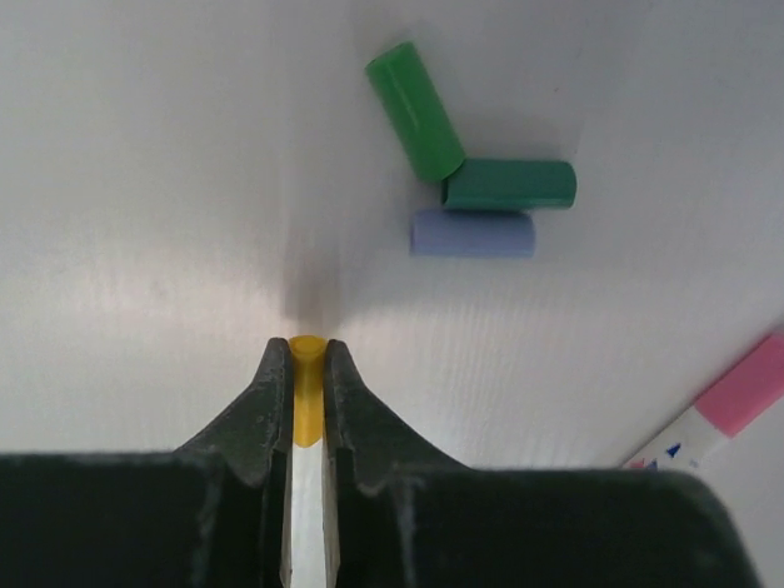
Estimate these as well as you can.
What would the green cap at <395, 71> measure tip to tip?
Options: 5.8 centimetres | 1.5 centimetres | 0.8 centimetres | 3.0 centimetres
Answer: 3.0 centimetres
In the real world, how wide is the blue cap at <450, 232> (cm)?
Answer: 1.1 centimetres
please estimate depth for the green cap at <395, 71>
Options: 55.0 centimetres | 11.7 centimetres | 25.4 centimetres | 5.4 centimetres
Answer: 11.7 centimetres
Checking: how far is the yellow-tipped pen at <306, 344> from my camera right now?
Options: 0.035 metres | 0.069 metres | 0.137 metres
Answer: 0.137 metres
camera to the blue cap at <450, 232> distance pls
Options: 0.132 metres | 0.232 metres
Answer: 0.132 metres
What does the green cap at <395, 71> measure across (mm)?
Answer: 11 millimetres
